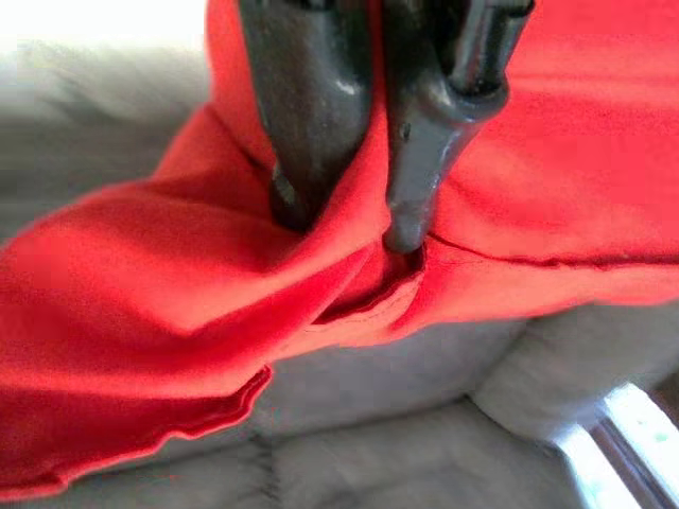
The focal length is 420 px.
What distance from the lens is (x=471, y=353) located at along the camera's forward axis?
839 millimetres

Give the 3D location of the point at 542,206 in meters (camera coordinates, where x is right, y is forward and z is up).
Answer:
(0.049, 0.101, 0.012)

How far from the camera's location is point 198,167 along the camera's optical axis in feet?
0.306

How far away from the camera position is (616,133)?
9.9 cm

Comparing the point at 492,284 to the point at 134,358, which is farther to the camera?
the point at 492,284

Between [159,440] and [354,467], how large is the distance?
0.870 m

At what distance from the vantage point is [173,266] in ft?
0.222

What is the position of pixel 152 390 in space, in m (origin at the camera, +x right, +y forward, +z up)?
(-0.030, 0.066, -0.022)

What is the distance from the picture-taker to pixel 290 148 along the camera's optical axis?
0.189 feet

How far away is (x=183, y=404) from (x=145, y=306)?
0.018 meters

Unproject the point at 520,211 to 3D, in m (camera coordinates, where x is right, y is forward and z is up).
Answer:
(0.043, 0.101, 0.010)

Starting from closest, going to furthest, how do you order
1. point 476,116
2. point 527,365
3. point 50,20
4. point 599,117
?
point 476,116, point 599,117, point 50,20, point 527,365

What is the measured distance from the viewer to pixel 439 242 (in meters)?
0.101

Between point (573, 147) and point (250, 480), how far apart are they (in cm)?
89.0

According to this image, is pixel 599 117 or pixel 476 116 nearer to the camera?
pixel 476 116

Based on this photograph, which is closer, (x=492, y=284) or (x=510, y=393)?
(x=492, y=284)

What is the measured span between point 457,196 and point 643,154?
0.046 meters

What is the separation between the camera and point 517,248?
10.1 centimetres

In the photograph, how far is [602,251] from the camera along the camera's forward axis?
0.353 feet

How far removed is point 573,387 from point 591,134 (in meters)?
0.876

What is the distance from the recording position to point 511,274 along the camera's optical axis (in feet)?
0.347

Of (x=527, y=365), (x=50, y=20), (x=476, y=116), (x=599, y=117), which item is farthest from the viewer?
(x=527, y=365)

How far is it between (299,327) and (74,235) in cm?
4.0
